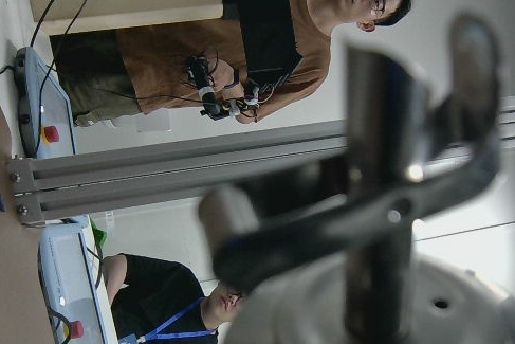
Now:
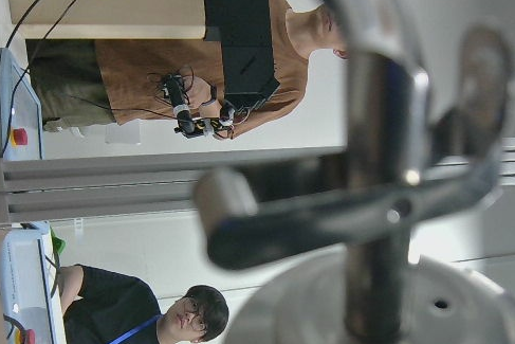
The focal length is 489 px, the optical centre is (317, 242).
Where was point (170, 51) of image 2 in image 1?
[191, 34]
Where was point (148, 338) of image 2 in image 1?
[193, 320]
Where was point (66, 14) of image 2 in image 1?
[84, 6]
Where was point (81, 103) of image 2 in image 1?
[109, 95]
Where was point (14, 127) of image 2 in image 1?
[44, 125]
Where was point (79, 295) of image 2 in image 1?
[125, 283]
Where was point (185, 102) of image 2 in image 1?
[210, 83]
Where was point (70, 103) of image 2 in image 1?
[98, 95]
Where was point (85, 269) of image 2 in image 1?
[128, 257]
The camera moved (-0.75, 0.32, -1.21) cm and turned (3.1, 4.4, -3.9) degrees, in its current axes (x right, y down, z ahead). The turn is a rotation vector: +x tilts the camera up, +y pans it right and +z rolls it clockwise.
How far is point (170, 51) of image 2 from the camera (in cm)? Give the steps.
In image 1: (191, 34)
Lens distortion: small
With the camera's turn undone = (191, 34) rotated by (-3.1, -4.4, 3.9) degrees = (167, 51)
Shift in x = 167 - 170 = -3 px, too small to triangulate
Depth by eye ~ 137.9 cm
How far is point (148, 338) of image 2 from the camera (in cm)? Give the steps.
In image 1: (193, 320)
Lens distortion: small
With the camera's turn undone = (193, 320) rotated by (-3.1, -4.4, 3.9) degrees = (145, 339)
Shift in x = 145 - 148 = -3 px, too small to triangulate
Depth by eye ~ 176.7 cm
